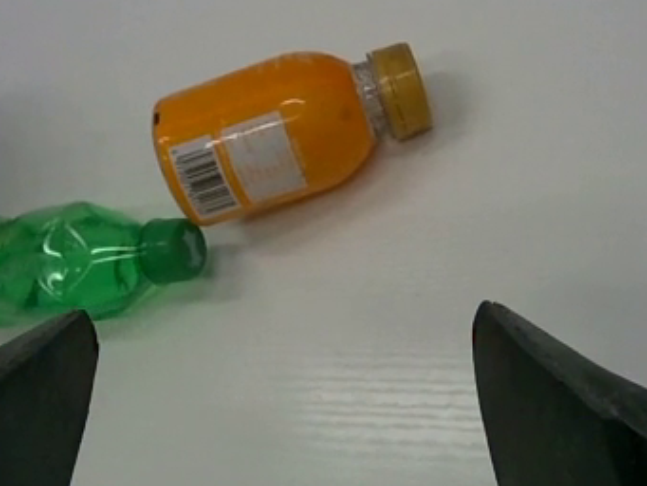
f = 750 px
Q: To avoid crossing, the arm entering from the image's right edge should take which object, the orange bottle at x=260, y=137 or the green bottle at x=50, y=261?
A: the orange bottle
Q: Which way in the image should the orange bottle at x=260, y=137 be dragged so it ends up nearer the green bottle at x=50, y=261, right or left?
A: left
Q: Moving your eyes upward from the bottom of the picture, which do you hit first: the orange bottle at x=260, y=137 or the green bottle at x=50, y=261?
A: the green bottle
